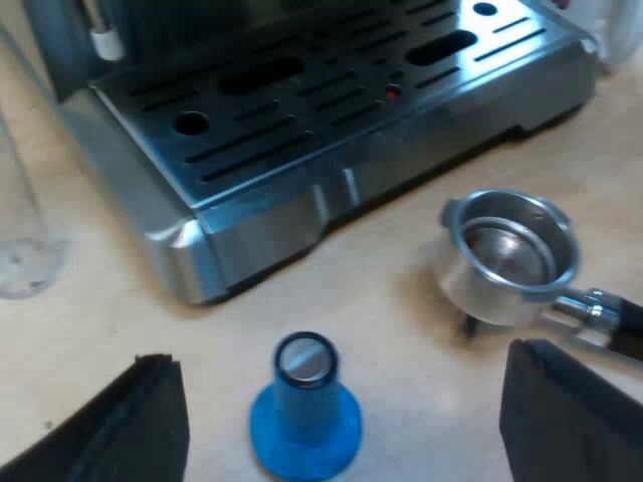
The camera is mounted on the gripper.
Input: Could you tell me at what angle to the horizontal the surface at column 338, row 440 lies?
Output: 43 deg
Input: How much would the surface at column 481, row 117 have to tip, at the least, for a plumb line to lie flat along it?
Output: 16 deg
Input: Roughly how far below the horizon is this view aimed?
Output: 50 deg
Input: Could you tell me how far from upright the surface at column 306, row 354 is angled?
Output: 89 deg
